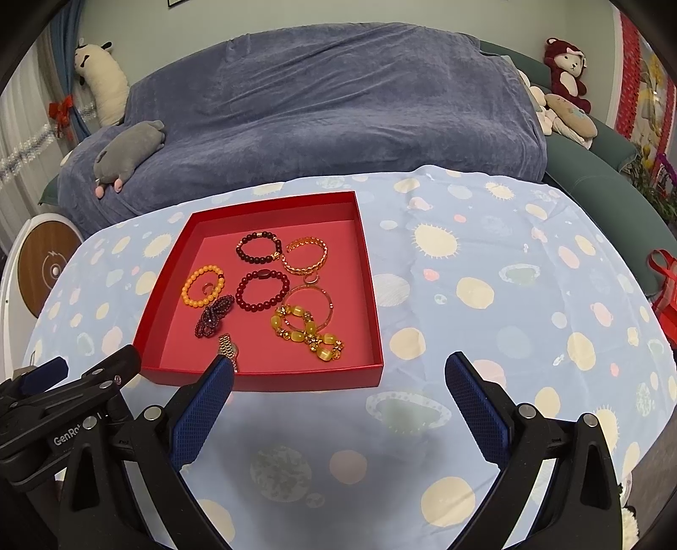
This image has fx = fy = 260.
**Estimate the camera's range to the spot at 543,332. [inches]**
I'd estimate 8.9 in.

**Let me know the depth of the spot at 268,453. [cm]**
It's roughly 18.0 cm from the lens.

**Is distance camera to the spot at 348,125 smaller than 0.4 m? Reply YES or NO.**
NO

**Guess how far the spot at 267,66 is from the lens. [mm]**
It's 882 mm away.

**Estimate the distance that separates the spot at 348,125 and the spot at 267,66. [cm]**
It comes to 60.2 cm.

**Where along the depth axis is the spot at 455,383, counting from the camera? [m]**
About 0.094 m from the camera.

